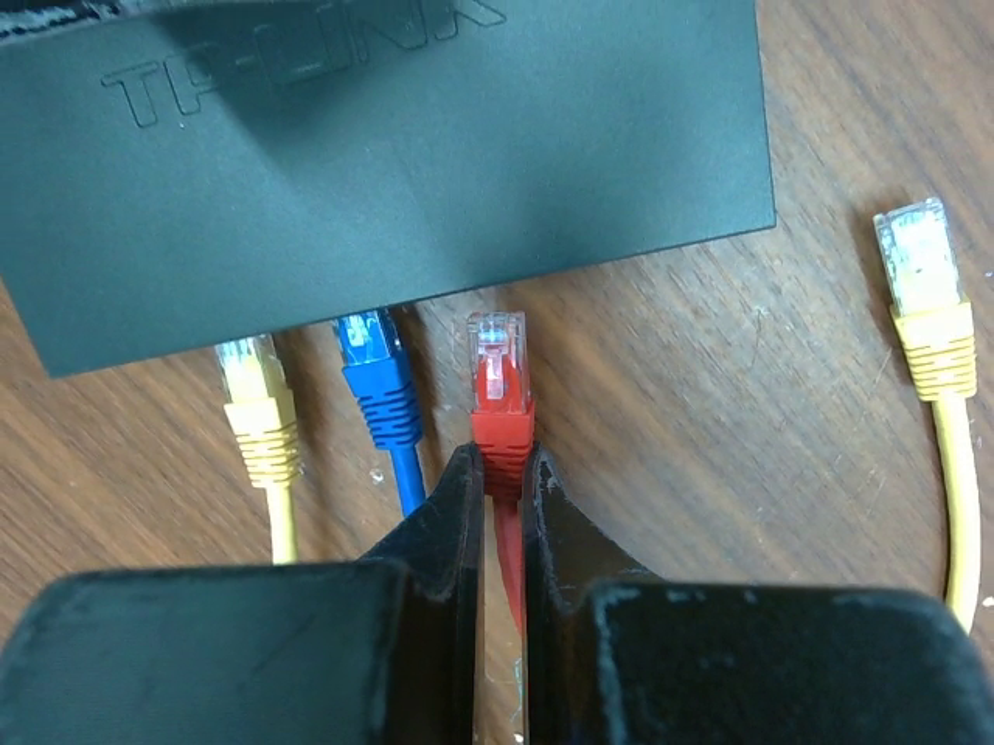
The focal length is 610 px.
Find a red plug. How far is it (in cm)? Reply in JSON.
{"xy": [502, 418], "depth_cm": 13.0}
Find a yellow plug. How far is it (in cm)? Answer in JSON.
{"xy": [260, 410], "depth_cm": 14.0}
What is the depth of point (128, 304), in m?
0.129
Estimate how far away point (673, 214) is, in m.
0.110
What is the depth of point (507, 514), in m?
0.139
